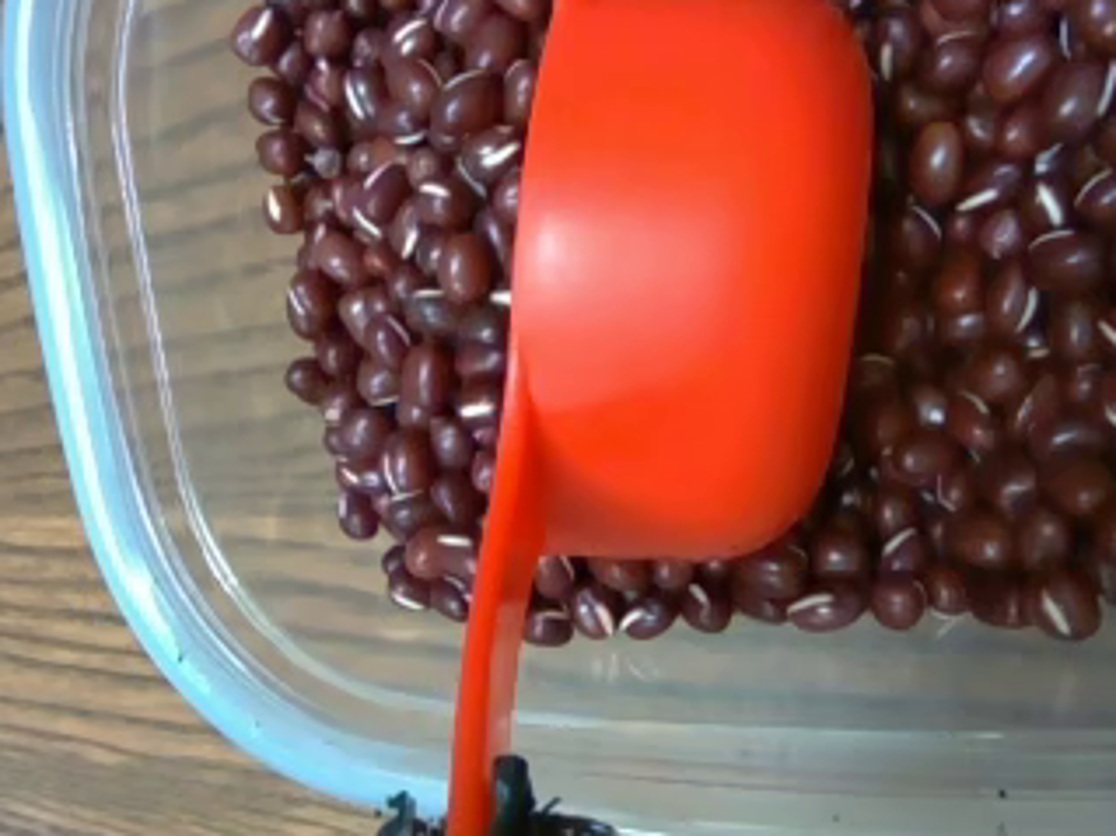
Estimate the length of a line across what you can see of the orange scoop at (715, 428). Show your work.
True size ≈ 3.1 cm
Endpoints: (506, 402), (832, 443)
Size in pixels = √((832 - 506)² + (443 - 402)²) = 329 px
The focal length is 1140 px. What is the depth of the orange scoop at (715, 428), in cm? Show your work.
Distance = focal length × true size / size in pixels = 1140 × 3.1 / 329 = 10.7 cm
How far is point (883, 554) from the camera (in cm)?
12.2
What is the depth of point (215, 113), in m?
0.203
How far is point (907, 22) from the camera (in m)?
0.115
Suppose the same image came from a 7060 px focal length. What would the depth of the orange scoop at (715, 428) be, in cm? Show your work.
Distance = focal length × true size / size in pixels = 7060 × 3.1 / 329 = 66.5 cm
